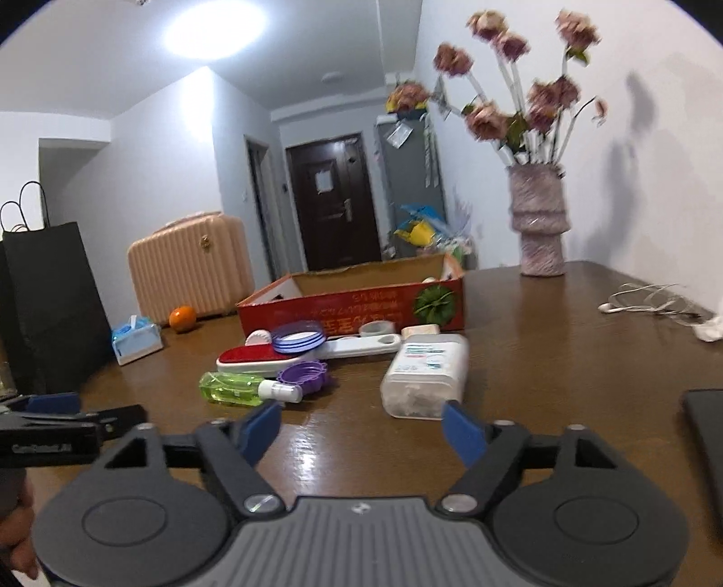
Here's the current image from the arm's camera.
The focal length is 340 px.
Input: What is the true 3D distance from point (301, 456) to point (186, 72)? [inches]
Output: 143.6 inches
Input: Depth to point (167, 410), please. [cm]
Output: 34.9 centimetres
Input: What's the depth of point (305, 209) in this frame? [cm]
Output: 484.0 centimetres
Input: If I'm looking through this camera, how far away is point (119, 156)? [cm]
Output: 254.9 centimetres
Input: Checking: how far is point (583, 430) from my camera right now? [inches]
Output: 3.4 inches
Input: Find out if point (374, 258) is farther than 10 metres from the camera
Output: no
